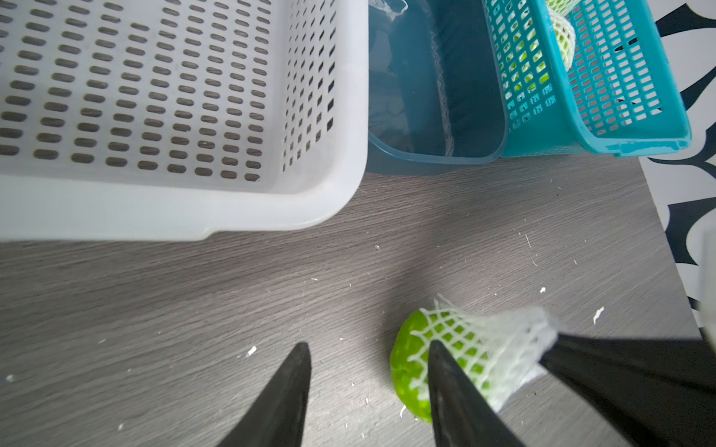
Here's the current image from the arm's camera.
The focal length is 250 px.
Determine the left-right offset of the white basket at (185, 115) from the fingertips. Left 5.1 inches
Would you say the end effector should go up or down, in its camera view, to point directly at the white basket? Up
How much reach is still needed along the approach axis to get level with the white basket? 5.1 inches
